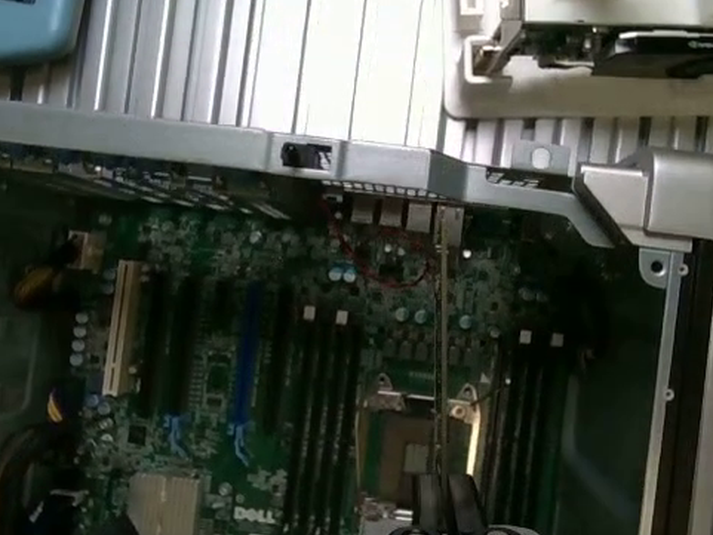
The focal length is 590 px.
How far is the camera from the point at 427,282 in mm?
382

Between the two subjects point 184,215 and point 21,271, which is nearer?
point 21,271

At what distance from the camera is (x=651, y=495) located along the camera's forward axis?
0.222m

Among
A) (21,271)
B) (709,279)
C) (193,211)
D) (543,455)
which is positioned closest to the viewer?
(709,279)

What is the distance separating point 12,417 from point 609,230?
346 mm

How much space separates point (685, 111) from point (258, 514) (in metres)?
0.399

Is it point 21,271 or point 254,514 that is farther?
point 254,514

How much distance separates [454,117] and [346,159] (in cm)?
19.2

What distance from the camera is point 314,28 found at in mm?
409

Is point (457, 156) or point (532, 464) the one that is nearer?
point (532, 464)

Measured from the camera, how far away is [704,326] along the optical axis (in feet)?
0.724

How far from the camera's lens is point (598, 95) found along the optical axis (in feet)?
1.253

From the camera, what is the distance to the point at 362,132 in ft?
1.322

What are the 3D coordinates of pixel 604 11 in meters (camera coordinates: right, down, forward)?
(0.169, -0.176, 0.386)

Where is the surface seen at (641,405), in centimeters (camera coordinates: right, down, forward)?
(12.3, 6.0, 24.3)

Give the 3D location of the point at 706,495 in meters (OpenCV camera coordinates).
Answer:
(0.242, 0.158, 0.381)

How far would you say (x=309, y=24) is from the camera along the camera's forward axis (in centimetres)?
40.9

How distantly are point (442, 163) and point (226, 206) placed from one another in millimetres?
167

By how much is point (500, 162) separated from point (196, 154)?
231 millimetres

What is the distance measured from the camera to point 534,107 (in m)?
0.390

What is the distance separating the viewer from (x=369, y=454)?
37.9 cm

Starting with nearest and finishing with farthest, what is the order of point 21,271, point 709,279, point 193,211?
point 709,279, point 21,271, point 193,211

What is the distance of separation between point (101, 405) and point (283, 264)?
0.147 metres
